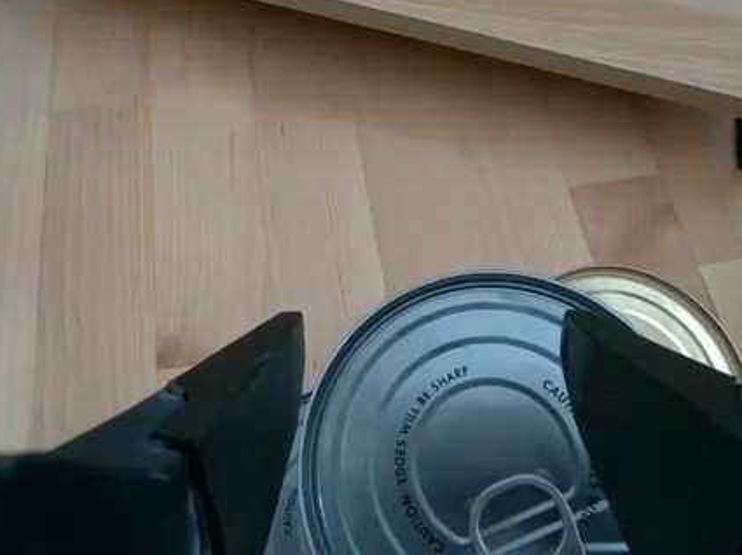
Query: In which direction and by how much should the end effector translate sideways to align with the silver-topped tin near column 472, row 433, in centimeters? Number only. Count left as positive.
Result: -1.1
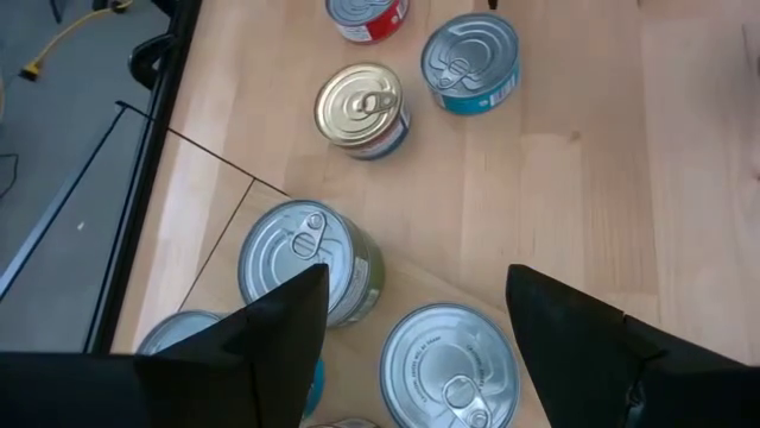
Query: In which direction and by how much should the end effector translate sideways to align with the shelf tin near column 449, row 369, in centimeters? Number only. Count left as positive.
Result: -2.9
